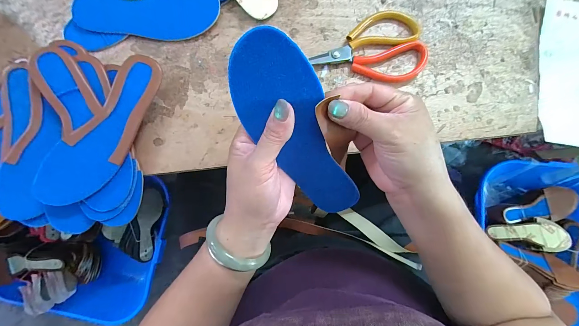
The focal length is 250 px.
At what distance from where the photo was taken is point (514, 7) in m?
0.364

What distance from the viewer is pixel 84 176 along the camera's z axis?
313 mm

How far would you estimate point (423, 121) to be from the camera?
0.212m

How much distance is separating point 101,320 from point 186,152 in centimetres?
99.8

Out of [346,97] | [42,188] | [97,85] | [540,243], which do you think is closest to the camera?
[346,97]

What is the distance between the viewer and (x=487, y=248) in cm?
25.1

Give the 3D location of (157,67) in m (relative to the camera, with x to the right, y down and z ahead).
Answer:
(-0.182, -0.131, 0.346)

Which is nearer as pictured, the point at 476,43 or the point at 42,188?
the point at 42,188

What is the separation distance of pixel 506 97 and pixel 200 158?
16.77 inches

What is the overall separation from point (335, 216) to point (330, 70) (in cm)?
26.6

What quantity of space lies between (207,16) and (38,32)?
10.65 inches

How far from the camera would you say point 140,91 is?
0.341 meters

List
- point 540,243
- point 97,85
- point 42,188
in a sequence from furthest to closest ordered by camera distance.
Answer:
point 540,243
point 97,85
point 42,188

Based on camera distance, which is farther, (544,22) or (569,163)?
(569,163)

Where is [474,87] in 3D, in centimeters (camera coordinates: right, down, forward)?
(25.5, -10.5, 34.7)

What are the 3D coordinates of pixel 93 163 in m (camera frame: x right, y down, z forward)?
(-0.245, 0.000, 0.314)

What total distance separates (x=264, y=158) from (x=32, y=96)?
13.70 inches

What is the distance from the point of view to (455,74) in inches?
13.81

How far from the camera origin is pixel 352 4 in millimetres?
377

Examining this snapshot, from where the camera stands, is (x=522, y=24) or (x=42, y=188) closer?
(x=42, y=188)

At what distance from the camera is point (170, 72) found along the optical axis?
0.370 metres

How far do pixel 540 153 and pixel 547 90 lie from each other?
797mm

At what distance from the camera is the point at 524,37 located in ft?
1.164
